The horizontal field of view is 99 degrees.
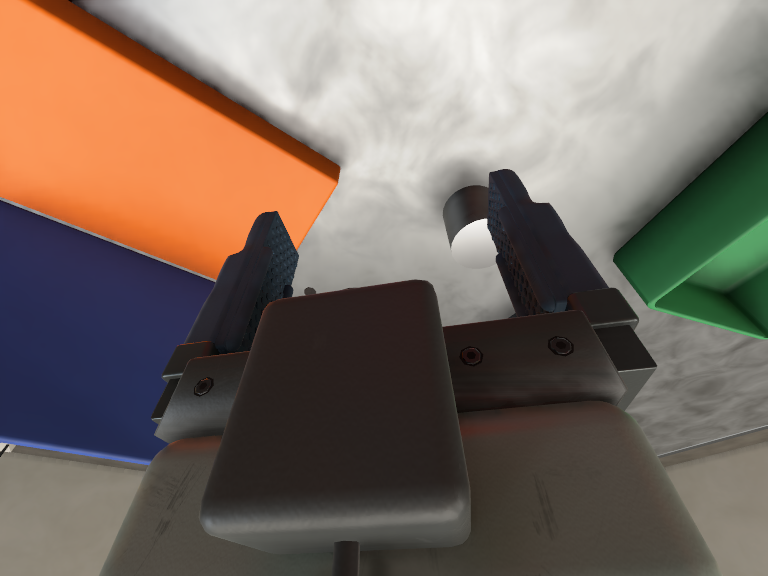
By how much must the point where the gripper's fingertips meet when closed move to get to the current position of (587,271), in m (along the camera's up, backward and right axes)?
(-0.028, 0.064, 0.056)

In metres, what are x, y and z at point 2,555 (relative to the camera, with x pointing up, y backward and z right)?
(-2.224, -2.735, -3.172)

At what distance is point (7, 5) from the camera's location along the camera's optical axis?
17.8 cm

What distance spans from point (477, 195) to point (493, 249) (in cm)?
4.7

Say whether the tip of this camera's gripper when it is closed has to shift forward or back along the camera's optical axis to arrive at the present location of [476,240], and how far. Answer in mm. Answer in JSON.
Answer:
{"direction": "forward", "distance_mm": 112}

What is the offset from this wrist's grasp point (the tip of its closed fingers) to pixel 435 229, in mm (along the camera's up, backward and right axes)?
(24, -167, 50)

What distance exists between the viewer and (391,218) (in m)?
0.312

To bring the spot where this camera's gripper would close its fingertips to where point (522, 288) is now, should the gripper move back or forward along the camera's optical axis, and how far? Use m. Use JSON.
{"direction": "back", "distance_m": 0.040}

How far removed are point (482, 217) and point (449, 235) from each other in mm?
33

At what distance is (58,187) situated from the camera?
25.4 cm

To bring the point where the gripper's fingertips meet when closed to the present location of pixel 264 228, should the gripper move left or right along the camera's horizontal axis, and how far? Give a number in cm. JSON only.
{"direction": "left", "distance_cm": 5.2}

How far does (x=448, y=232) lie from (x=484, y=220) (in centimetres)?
3.7

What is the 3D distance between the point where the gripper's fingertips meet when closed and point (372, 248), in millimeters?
183

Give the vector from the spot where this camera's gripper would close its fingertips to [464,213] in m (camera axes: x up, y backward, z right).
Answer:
(0.027, -0.112, 0.065)

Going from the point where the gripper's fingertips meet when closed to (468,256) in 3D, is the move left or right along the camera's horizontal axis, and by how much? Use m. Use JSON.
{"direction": "right", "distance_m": 0.071}

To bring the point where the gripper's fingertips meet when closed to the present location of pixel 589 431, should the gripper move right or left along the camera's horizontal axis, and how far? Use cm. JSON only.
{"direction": "right", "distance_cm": 3.3}

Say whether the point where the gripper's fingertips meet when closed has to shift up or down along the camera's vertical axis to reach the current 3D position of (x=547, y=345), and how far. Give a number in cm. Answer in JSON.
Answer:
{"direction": "down", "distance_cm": 4.5}

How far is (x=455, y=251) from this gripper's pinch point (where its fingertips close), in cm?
13.4

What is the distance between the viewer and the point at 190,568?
51 mm

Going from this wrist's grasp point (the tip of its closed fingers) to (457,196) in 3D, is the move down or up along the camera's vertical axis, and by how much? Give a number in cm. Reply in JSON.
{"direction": "up", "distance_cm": 4.7}
